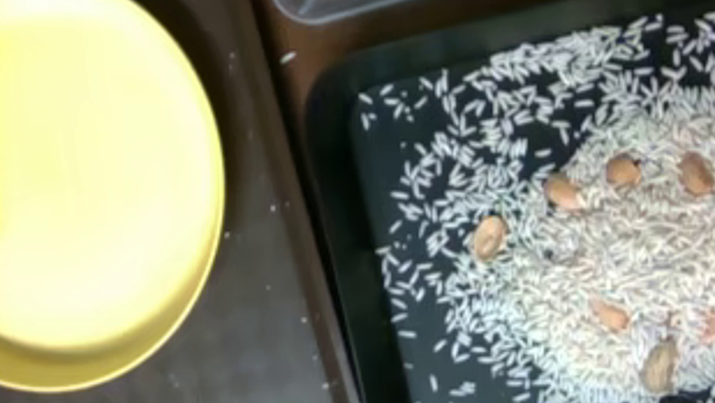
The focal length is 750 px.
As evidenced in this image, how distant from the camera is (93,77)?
323 mm

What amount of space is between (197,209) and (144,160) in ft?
0.107

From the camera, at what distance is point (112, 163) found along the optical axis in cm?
32.6

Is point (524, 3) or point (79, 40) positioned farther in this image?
point (79, 40)

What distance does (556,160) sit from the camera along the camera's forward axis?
0.297 meters

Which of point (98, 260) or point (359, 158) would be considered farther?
point (98, 260)

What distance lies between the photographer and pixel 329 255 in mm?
310

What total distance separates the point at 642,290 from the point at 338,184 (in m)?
0.120

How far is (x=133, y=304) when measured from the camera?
0.330 metres

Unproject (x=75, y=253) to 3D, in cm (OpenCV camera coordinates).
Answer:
(-13.0, 2.4, 33.3)

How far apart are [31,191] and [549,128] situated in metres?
0.228

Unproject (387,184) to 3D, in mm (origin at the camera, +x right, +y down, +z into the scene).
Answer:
(11, -7, 309)

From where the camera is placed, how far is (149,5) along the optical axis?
31.9 centimetres

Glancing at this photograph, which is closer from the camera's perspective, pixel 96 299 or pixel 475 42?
pixel 475 42

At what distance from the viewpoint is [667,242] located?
291 millimetres

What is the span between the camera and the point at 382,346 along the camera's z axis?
12.30 inches

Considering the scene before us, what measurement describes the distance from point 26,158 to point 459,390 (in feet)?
0.712

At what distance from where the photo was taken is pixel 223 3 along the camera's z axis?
12.35 inches

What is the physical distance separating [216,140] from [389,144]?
0.072 metres

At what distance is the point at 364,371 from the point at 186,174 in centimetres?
11.2

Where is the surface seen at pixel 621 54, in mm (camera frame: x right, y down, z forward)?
(96, -55, 290)
